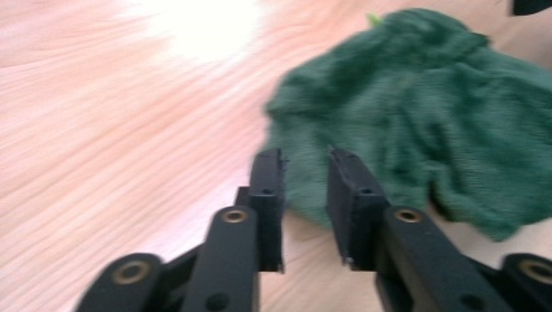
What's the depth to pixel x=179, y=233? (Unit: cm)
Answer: That's 16.0 cm.
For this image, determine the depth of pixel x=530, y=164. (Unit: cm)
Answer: Around 14.9 cm.
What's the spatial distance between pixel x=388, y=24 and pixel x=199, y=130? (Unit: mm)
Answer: It comes to 138 mm.
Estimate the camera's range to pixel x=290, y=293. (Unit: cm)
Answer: The camera is 15.1 cm from pixel x=290, y=293.
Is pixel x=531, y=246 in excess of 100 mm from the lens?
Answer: yes
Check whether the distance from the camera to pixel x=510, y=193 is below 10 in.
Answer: yes
